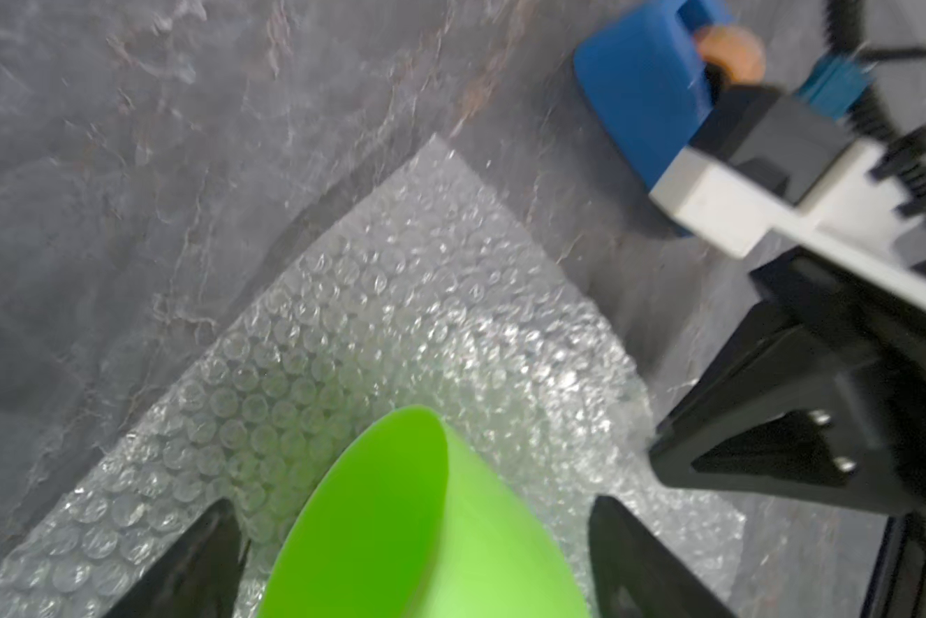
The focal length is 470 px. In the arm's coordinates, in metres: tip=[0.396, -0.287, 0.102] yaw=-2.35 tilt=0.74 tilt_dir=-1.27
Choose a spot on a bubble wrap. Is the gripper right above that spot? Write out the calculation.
Bubble wrap: pixel (421, 309)
Going straight down, the gripper lands at: (321, 432)
Error right in the image ≈ 0.041 m
Error up in the image ≈ 0.044 m
Image right, in the arm's axes = (cos(yaw), sin(yaw)) = (cos(-2.35), sin(-2.35)) = (-0.703, -0.711)
Image up, in the arm's axes = (-sin(yaw), cos(yaw)) = (0.711, -0.703)
Move = error right * image right + error up * image up = 0.041 * (-0.703, -0.711) + 0.044 * (0.711, -0.703) = (0.002, -0.060) m
Target = tip + move = (0.396, -0.287) + (0.002, -0.060) = (0.398, -0.347) m
Length of the move = sqrt(0.002^2 + (-0.060)^2) = 0.060 m
Lined up (within 0.02 m)? 0.060 >= 0.02, so no
